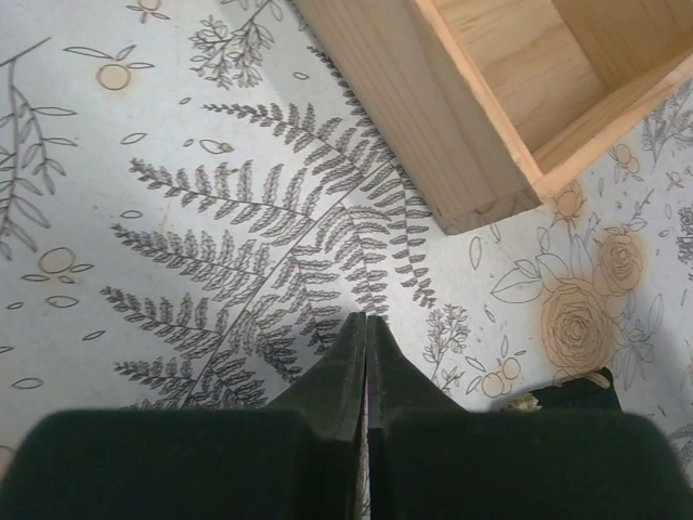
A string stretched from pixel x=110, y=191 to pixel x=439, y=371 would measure 5 inches.
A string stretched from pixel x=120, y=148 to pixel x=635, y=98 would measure 6 inches.
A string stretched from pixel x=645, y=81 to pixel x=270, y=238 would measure 6 inches.
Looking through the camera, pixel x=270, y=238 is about 6 inches away.
